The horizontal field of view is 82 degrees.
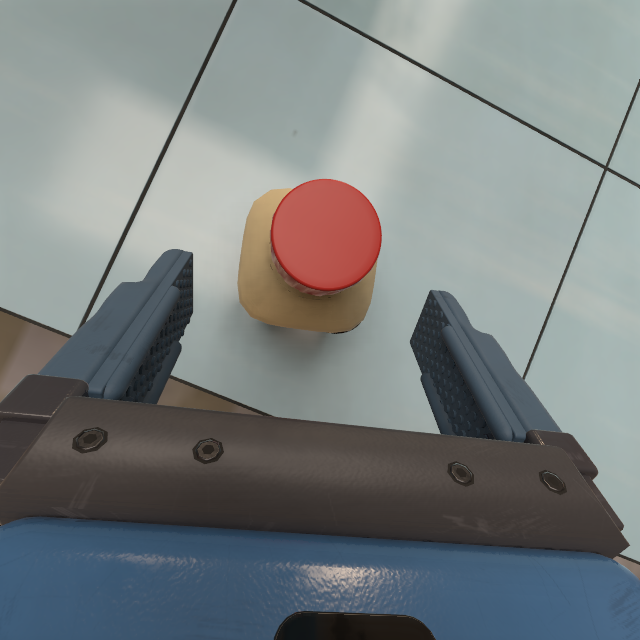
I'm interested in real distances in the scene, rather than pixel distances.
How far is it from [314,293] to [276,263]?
19mm

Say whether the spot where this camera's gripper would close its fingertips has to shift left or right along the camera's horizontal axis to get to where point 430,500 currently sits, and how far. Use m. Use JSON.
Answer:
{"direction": "right", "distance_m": 0.022}

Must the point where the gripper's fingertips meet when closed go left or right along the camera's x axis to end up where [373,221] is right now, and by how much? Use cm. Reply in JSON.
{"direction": "right", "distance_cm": 2.2}

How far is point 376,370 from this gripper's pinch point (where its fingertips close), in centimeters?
15.0

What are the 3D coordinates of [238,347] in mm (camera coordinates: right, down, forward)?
(-61, 20, 273)

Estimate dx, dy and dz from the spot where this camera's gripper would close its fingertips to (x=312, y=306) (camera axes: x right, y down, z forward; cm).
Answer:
(0.1, 0.2, 1.0)

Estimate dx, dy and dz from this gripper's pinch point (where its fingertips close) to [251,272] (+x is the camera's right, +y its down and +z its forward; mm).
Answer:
(-27, -13, 12)

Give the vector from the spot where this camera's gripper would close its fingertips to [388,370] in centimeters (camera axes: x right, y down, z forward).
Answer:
(5.8, 4.8, 13.5)

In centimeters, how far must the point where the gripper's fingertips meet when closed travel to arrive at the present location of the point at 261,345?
13.1

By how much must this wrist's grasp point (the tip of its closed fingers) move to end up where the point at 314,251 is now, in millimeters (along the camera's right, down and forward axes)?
(2, -15, -29)

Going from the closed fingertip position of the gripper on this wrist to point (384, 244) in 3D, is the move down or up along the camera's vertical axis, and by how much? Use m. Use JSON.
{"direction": "up", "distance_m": 0.051}

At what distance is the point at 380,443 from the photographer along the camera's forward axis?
0.066 m

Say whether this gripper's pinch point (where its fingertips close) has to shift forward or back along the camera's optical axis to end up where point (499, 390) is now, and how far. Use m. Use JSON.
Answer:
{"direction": "back", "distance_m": 0.050}

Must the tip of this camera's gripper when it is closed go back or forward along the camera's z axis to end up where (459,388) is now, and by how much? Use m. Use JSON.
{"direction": "back", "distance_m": 0.035}

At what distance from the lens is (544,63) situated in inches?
12.11

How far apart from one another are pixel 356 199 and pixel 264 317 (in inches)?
2.83

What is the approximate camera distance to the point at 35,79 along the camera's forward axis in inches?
10.06

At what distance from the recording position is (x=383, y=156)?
28.9 cm

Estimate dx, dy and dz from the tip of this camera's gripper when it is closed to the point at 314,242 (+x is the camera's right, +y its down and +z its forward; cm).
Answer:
(0.2, -1.8, -2.9)
